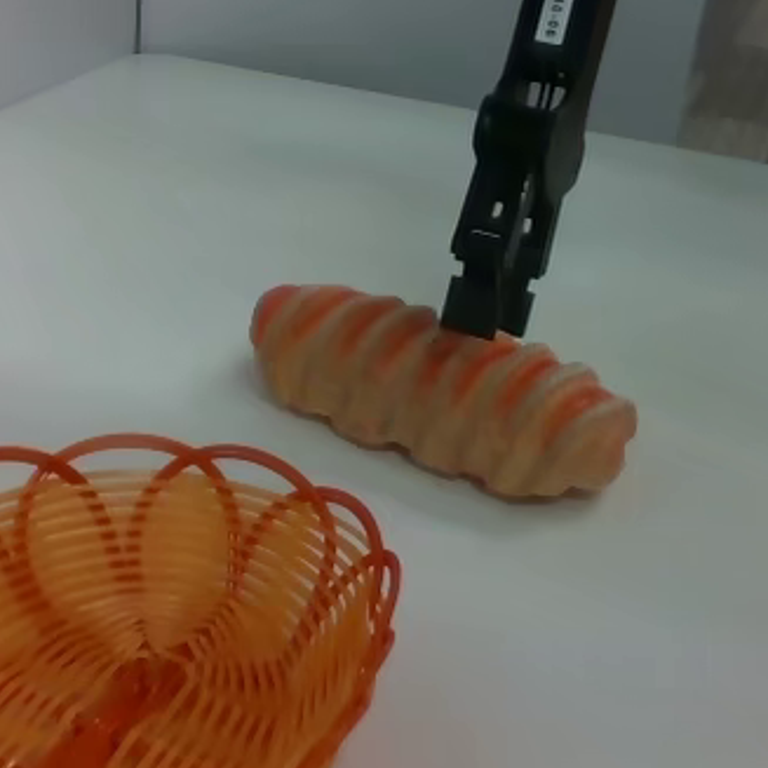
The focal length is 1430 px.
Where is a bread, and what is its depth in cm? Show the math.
Pixel: (515, 421)
Opposite edges: (254, 321), (623, 459)
Size in pixels = √((623 - 254)² + (459 - 321)²) = 394 px
True size ≈ 13.5 cm
Distance = focal length × true size / size in pixels = 1430 × 13.5 / 394 = 49.0 cm
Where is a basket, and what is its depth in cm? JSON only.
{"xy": [99, 668], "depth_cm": 35.0}
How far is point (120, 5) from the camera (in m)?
0.879
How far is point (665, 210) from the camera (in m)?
0.727
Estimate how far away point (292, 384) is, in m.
0.488
